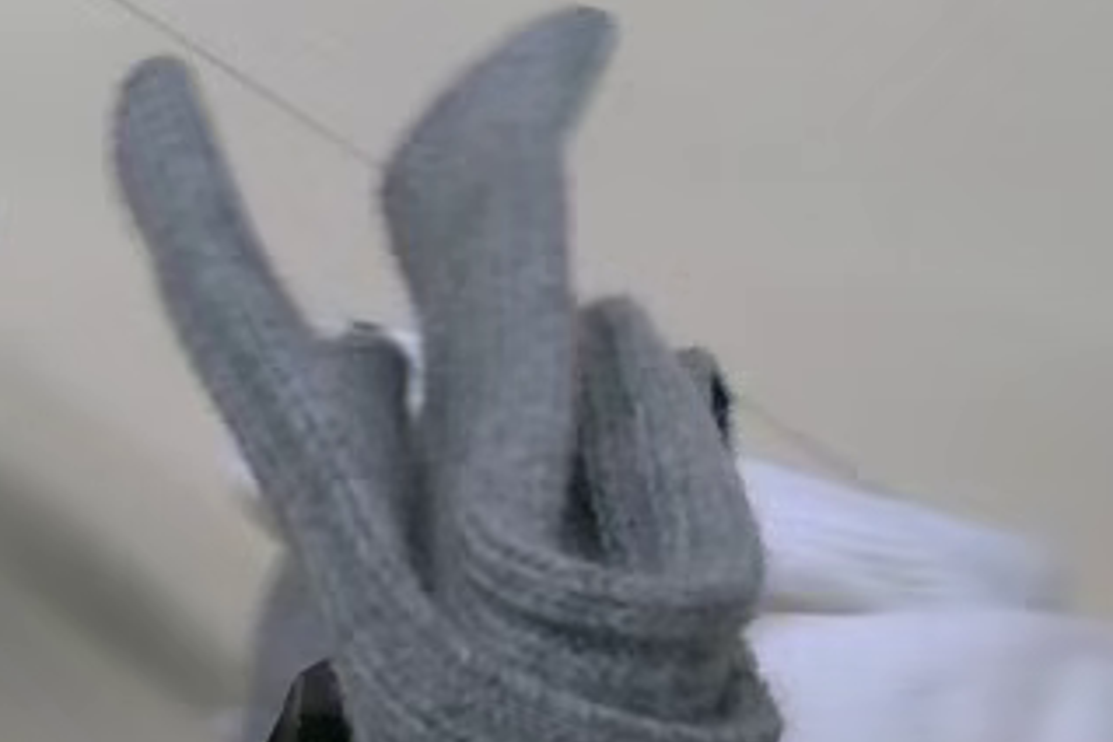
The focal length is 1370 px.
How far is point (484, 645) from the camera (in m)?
0.061
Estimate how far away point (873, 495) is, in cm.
33.7
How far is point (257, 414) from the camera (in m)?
0.075
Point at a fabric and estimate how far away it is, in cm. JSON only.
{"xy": [530, 554], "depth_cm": 6.0}
